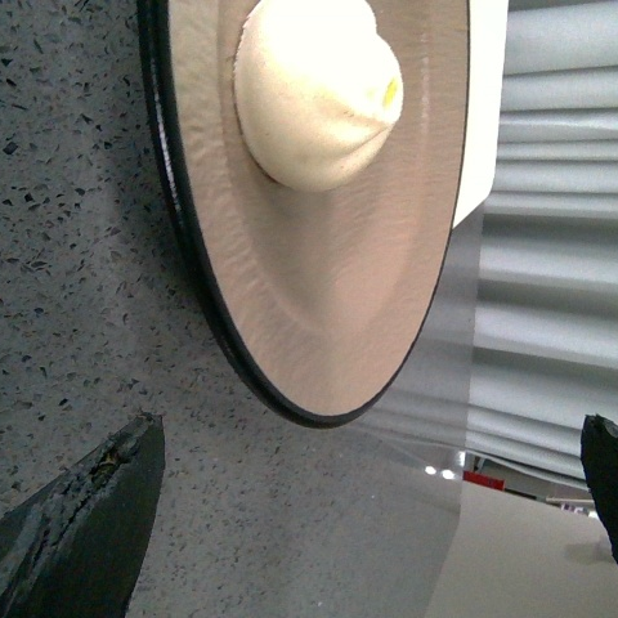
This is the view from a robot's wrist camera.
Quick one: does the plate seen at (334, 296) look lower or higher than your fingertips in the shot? In the shot, the plate seen at (334, 296) appears higher than the fingertips.
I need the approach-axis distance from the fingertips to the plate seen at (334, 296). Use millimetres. 106mm or so.
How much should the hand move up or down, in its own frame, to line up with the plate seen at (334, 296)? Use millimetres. It's 27mm down in the gripper's frame.
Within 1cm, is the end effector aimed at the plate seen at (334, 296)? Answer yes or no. no
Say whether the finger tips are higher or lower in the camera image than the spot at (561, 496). In the camera image, the finger tips appear higher than the spot at (561, 496).
